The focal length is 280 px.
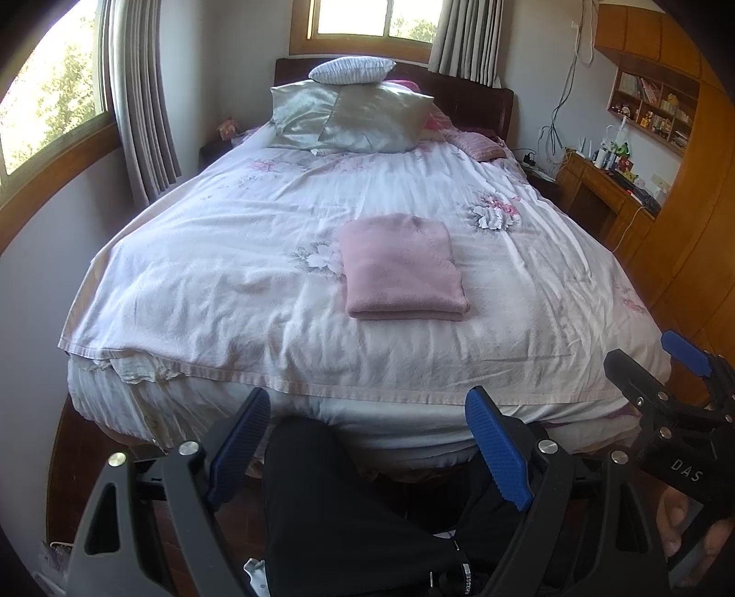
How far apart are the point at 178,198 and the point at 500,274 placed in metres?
0.911

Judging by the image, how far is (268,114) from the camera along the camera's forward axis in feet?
5.523

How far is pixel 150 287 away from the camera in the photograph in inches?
16.70

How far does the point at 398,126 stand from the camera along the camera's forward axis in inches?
40.61

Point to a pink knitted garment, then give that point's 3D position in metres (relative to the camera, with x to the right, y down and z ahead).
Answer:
[401, 266], at (0.061, -0.080, 0.501)

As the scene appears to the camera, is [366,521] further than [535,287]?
No

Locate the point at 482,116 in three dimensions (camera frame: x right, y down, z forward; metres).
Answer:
(0.870, -1.475, 1.627)

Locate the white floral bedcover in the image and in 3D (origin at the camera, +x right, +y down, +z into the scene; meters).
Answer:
(229, 285), at (-0.249, -0.047, 0.465)

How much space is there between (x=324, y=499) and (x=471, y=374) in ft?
1.012

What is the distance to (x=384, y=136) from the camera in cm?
103.7

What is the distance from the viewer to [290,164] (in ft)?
2.990

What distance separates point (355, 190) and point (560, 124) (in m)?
2.333

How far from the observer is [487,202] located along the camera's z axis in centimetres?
81.3

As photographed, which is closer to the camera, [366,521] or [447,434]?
[366,521]

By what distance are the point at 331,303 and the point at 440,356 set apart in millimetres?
205

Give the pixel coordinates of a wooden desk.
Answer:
(606, 193)

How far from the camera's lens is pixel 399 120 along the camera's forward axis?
1025mm

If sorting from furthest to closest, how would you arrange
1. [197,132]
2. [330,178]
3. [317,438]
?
[197,132] > [330,178] > [317,438]

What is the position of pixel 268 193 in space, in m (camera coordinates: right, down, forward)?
(-0.280, -0.332, 0.712)

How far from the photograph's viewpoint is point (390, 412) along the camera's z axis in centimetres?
43.9
